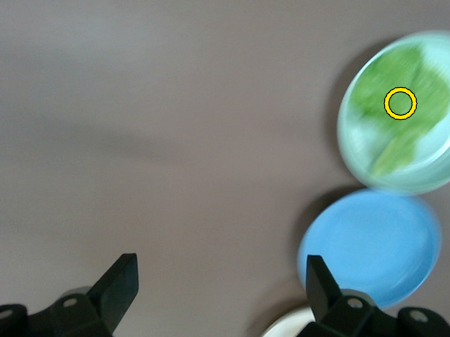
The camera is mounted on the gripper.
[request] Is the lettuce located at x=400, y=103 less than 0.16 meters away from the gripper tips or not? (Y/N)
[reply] N
